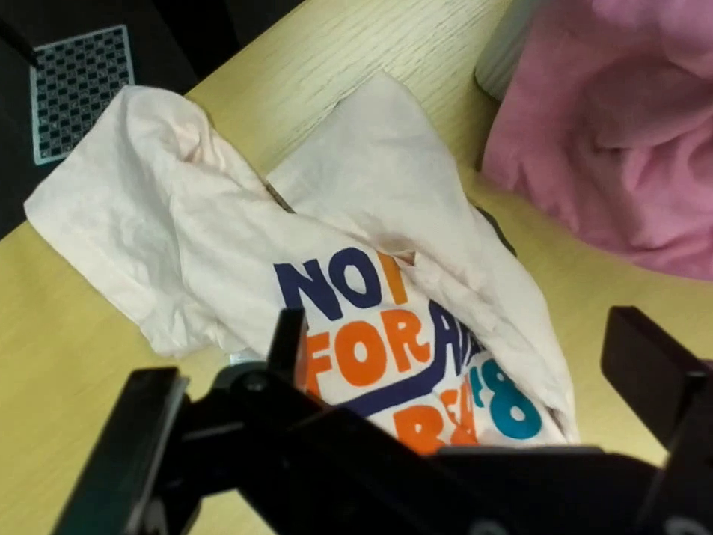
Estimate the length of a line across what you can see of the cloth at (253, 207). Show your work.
Real size ≈ 32.4 cm
Edge pixels: (81, 142), (548, 318)
Apparent size = √((548 - 81)² + (318 - 142)²) = 499 px
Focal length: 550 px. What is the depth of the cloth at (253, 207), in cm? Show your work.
Depth = focal length × real size / apparent size = 550 × 32.4 / 499 = 35.7 cm
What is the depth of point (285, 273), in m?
0.331
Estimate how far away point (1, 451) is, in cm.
36.6
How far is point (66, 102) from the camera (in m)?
1.064
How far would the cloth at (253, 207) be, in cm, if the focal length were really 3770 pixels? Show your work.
Depth = focal length × real size / apparent size = 3770 × 32.4 / 499 = 244.8 cm
